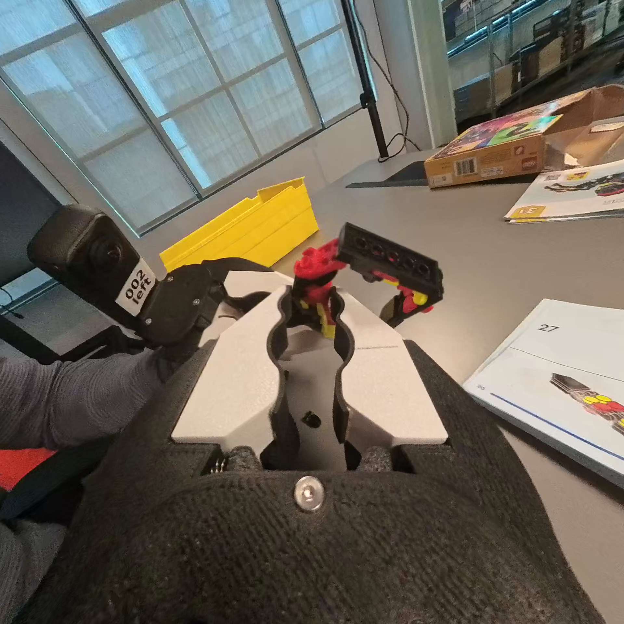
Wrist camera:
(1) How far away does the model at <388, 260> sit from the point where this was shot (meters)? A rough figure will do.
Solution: The depth is 0.10 m.
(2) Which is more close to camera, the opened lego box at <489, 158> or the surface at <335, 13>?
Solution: Should be the opened lego box at <489, 158>.
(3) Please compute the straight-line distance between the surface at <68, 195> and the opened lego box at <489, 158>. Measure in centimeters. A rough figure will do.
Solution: Straight line: 304 cm.
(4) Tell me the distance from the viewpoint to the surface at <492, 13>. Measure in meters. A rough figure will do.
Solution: Close to 2.32 m.
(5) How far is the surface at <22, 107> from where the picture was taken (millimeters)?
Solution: Depth: 1959 mm.
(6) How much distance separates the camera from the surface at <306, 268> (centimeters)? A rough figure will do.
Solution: Roughly 12 cm.
